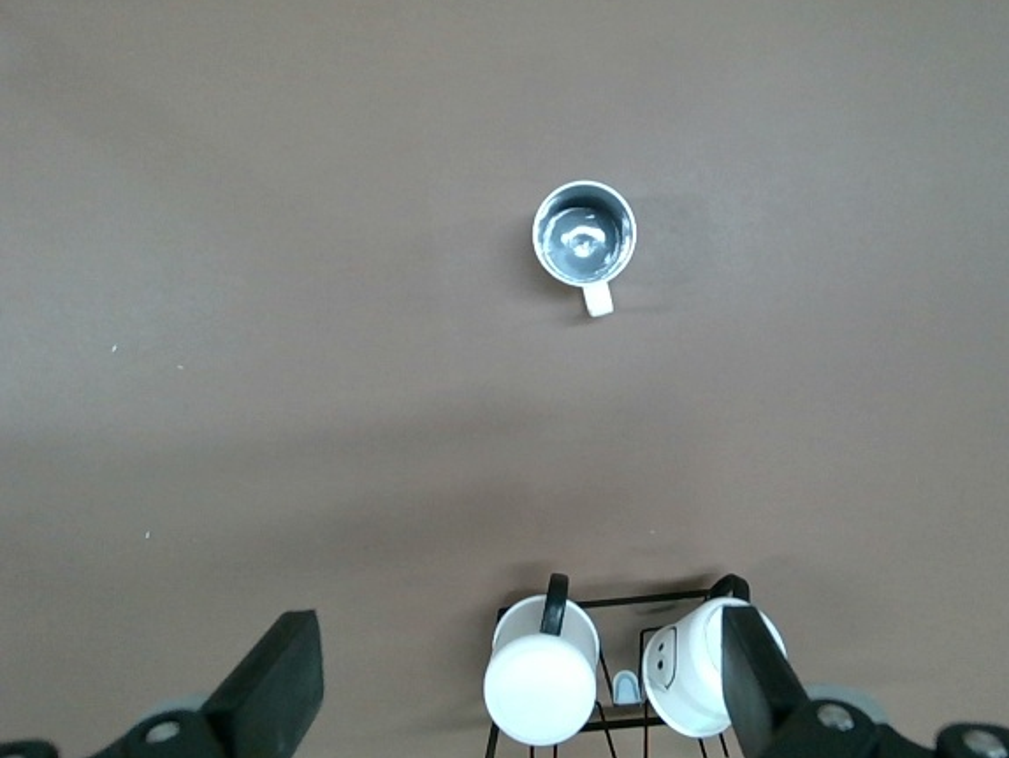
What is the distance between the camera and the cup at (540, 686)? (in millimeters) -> 516 mm from the camera.
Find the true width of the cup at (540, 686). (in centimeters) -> Probably around 8.2 cm.
